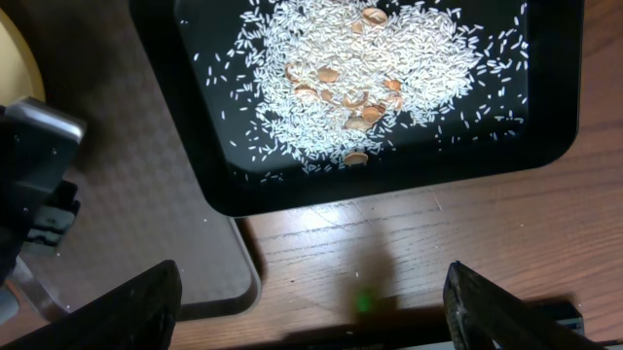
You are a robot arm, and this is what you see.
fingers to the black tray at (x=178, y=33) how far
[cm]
23.4cm
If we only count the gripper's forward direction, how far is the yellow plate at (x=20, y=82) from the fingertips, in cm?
21.0cm
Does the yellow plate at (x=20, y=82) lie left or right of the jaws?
Left
